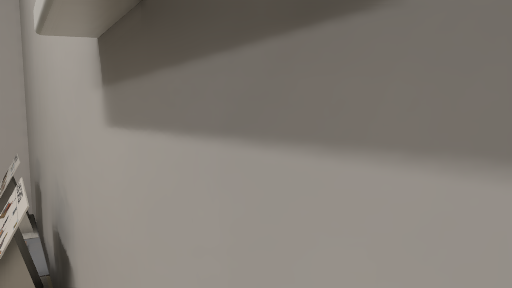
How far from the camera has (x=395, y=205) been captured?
12.2cm

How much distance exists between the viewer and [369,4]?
127 mm

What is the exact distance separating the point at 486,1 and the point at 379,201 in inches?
2.23

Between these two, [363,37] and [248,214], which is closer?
[363,37]

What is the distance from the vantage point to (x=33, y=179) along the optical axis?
85.47 inches

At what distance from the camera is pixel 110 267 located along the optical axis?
1.654 ft

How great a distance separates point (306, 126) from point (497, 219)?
0.07 meters

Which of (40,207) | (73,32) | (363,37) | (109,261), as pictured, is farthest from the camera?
(40,207)

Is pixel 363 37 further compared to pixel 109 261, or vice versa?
pixel 109 261

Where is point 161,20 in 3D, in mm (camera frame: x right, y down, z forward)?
(-59, -77, 292)

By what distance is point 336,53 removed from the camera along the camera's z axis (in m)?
0.14

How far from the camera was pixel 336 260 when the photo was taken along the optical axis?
0.480 ft

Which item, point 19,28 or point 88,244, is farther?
point 19,28

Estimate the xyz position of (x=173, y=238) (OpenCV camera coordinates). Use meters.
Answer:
(-0.052, 0.060, 0.296)

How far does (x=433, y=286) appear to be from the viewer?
113 mm

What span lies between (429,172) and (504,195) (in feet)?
0.06

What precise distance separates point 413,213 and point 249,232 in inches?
3.74

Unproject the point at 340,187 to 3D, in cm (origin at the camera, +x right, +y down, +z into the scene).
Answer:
(2.6, 1.3, 14.2)

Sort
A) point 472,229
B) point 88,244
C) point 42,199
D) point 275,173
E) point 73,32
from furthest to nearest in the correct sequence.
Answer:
point 42,199
point 88,244
point 73,32
point 275,173
point 472,229

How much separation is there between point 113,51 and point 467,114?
37.6 cm

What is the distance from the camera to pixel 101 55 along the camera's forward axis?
47.8 cm

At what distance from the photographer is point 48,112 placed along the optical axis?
44.93 inches

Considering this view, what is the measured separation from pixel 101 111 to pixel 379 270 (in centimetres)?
42.4
